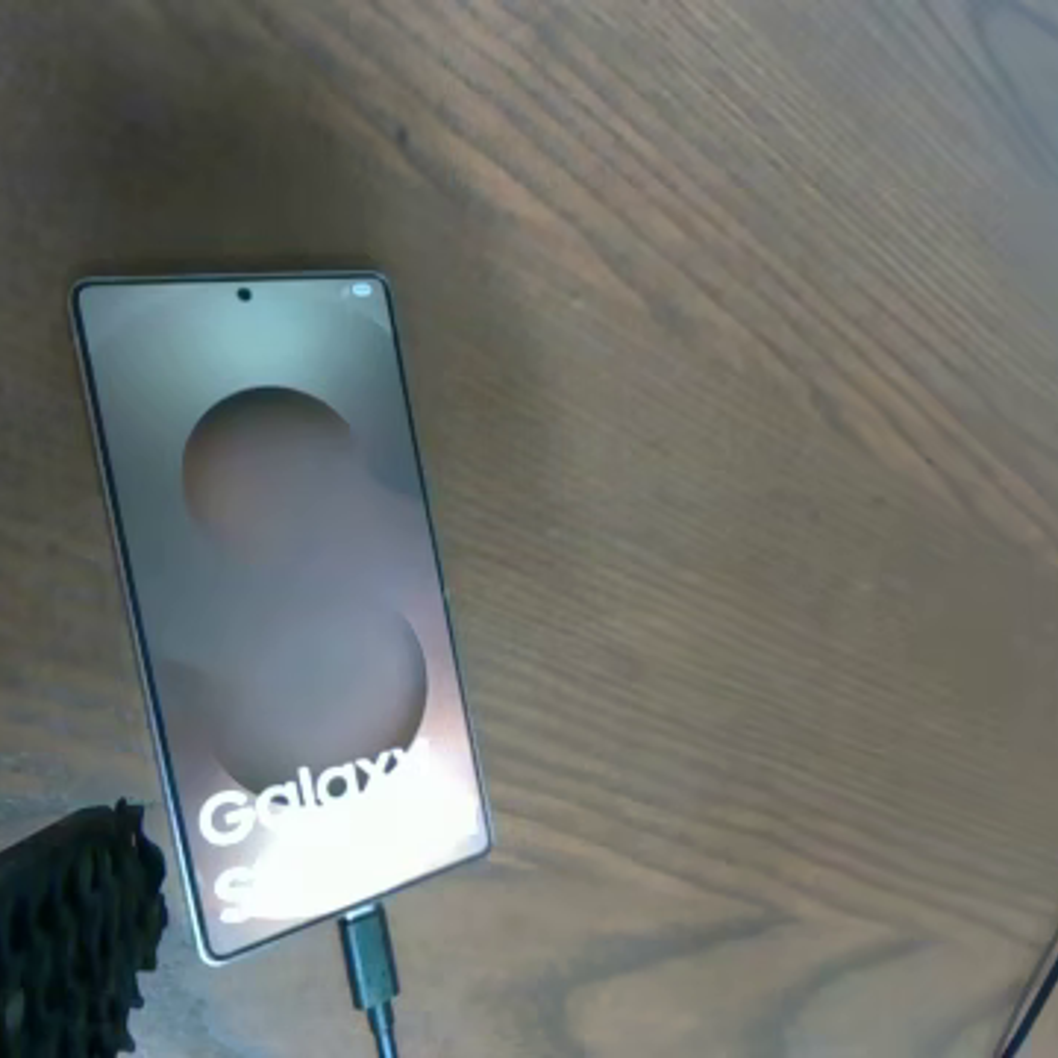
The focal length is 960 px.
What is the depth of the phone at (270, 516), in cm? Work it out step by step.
Physical size ~ 15.9 cm
Opposite edges: (225, 277), (345, 910)
Size in the image = sqrt((345 - 225)**2 + (910 - 277)**2) = 644 px
Depth = focal length * physical size / size in the image = 960 * 15.9 / 644 = 23.7 cm
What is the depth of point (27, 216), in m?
0.218
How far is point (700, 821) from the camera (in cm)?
32.2
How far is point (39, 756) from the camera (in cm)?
21.1
